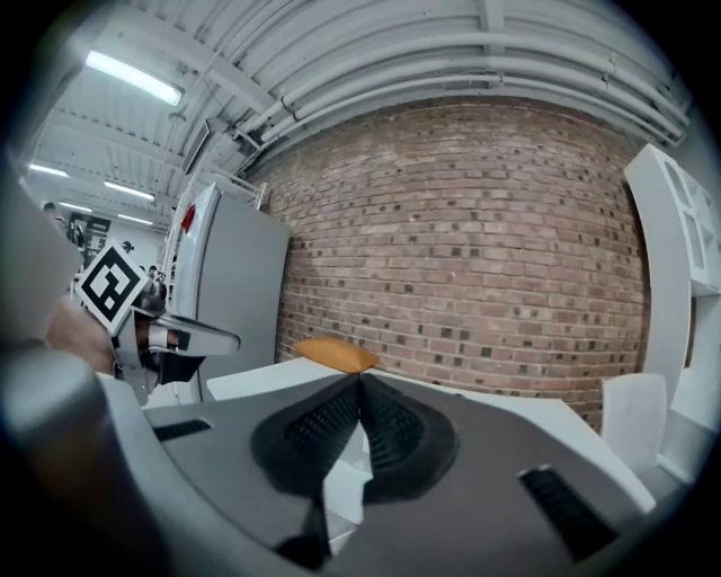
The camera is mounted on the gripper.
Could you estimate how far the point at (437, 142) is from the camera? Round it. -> approximately 76 cm
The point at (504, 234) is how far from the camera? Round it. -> approximately 60 cm
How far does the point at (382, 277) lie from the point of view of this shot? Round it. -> approximately 82 cm
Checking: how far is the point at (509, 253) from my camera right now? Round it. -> approximately 59 cm
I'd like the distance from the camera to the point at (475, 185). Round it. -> approximately 66 cm
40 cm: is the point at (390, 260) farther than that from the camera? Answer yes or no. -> yes
